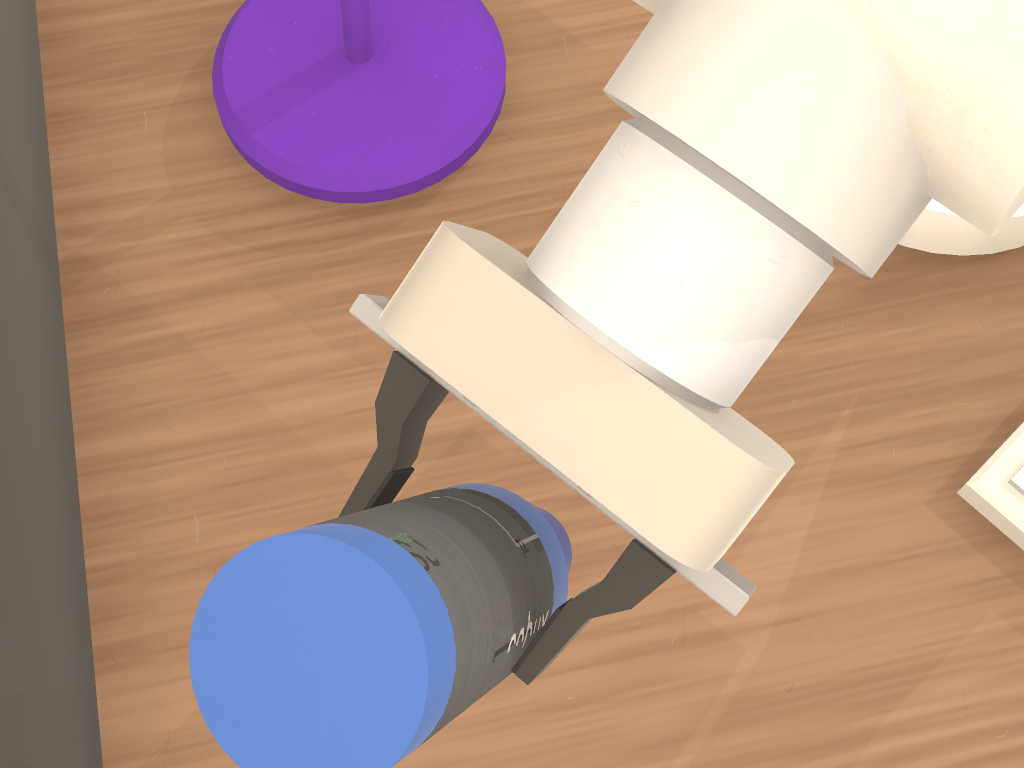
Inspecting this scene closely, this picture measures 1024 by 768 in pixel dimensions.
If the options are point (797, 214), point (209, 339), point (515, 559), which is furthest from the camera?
point (209, 339)

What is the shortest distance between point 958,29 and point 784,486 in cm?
23.1

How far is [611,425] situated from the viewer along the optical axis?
0.271m

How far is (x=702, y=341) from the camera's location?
0.876 ft

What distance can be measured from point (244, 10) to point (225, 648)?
1.075 feet

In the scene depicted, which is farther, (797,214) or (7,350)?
(7,350)

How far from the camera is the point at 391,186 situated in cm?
47.2

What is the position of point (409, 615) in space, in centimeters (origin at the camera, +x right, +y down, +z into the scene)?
(-1.9, 4.4, 23.5)

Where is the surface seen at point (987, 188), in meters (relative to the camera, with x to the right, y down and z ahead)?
(0.095, -0.039, 0.249)

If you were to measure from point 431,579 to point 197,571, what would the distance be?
201mm

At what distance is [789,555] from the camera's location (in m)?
0.429

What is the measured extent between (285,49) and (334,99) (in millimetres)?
32

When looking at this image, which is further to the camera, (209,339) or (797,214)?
(209,339)

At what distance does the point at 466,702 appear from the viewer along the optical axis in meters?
0.268

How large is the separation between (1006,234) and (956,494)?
0.328ft

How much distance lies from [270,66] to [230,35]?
0.023 metres

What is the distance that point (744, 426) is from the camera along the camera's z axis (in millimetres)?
299

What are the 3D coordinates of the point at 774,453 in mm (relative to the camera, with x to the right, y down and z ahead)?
(61, 16, 290)

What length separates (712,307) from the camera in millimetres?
265

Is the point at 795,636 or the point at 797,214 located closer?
the point at 797,214

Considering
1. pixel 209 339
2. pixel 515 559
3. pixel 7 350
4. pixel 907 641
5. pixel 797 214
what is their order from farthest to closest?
pixel 209 339 > pixel 907 641 > pixel 7 350 > pixel 515 559 > pixel 797 214

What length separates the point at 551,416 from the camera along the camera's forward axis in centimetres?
27.5

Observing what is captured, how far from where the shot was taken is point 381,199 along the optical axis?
479 millimetres
